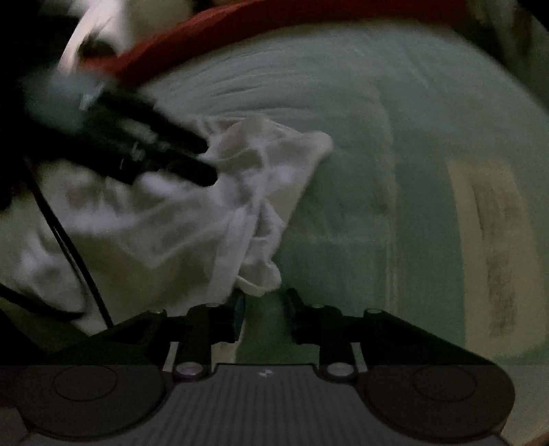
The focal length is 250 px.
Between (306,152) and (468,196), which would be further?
(306,152)

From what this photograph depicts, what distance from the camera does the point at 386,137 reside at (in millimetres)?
194

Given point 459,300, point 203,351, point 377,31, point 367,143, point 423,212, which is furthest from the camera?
point 377,31

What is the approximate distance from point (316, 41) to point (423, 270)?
423mm

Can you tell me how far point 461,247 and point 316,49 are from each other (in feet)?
1.228

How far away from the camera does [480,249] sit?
0.414 feet

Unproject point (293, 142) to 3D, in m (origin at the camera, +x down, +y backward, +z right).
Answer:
(-0.080, -0.207, 0.027)

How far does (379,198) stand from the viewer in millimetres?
175

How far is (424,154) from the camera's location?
172 mm

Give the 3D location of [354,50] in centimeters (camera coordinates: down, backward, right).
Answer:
(-27.7, -28.8, 13.8)

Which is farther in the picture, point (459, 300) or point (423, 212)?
point (423, 212)

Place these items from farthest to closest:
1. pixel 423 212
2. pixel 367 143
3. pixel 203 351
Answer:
pixel 367 143 → pixel 423 212 → pixel 203 351

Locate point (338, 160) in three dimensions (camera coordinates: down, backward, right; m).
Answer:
(-0.065, -0.205, 0.065)

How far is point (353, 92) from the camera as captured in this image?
0.240 meters

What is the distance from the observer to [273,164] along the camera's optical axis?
204 millimetres

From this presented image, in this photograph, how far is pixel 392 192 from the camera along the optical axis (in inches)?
6.79

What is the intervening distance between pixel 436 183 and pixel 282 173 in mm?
123

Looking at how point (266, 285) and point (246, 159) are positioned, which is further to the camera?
point (246, 159)

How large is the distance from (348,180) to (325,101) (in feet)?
0.391

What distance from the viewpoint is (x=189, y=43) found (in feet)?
1.889

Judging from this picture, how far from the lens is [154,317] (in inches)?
3.27

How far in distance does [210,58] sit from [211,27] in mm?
156

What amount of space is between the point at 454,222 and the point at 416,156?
2.54 inches
